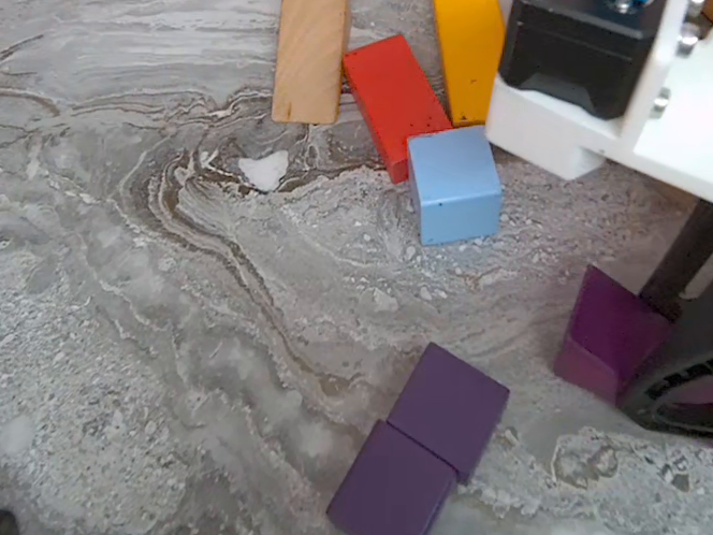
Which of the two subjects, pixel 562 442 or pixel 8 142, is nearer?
pixel 562 442

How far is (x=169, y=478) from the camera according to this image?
25.8 centimetres

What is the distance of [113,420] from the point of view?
0.268 meters

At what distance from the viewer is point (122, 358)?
0.908 feet

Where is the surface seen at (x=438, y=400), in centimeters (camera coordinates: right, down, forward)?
(2.7, 3.8, 24.4)

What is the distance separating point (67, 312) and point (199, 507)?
0.288 feet

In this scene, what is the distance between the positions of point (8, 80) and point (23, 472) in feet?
0.567

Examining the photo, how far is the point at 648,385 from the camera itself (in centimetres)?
21.8

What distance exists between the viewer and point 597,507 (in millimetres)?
242

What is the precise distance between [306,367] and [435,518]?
0.067 m

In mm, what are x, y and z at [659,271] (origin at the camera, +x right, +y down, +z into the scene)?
(99, 0, 236)

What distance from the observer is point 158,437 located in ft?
0.866

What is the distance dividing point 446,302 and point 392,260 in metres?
0.026

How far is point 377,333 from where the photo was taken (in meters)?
0.272

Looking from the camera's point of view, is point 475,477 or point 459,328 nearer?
point 475,477

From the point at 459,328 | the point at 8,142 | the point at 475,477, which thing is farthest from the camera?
the point at 8,142

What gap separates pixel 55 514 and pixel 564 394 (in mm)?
172

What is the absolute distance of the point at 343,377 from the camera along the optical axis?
0.266 metres

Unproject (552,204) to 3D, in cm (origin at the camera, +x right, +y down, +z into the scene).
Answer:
(7.9, -2.5, 28.7)

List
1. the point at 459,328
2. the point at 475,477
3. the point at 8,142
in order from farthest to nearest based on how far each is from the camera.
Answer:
1. the point at 8,142
2. the point at 459,328
3. the point at 475,477

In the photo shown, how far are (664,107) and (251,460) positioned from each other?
6.79 inches

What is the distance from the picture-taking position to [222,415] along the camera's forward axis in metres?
0.265
